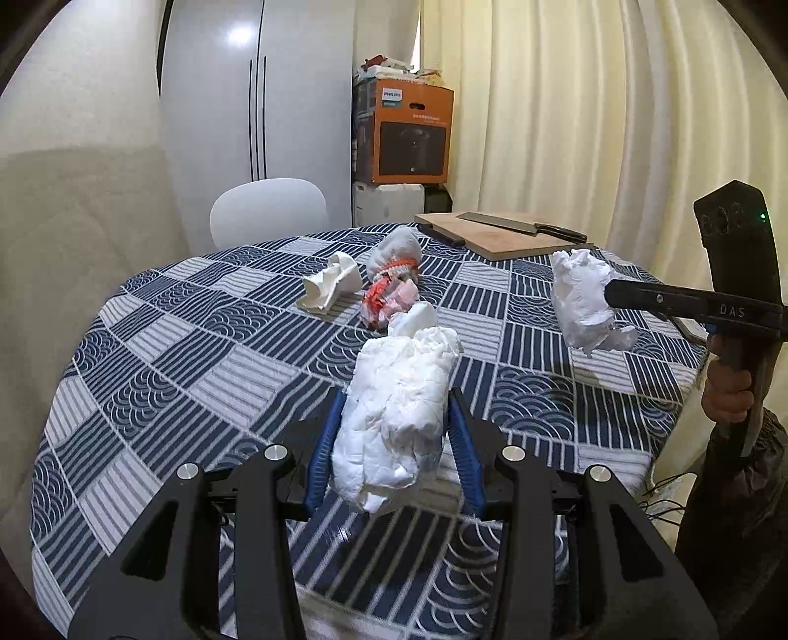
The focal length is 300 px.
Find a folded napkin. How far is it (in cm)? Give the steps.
Location: (332, 283)
Edge pixels: (300, 307), (356, 264)
Size in pixels = √((356 - 300)² + (307 - 264)²) = 71 px
True size ≈ 7.9 cm
Distance from the camera = focal length · true size / size in pixels = 300 · 7.9 / 71 = 33.4 cm
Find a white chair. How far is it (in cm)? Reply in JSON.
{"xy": [268, 209], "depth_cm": 88.8}
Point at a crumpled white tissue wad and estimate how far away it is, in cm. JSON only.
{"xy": [394, 414], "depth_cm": 9.4}
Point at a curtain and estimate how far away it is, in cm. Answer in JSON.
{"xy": [591, 123], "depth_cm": 73.3}
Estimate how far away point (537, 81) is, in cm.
83.2
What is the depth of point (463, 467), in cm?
8.4
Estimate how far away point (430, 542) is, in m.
0.132
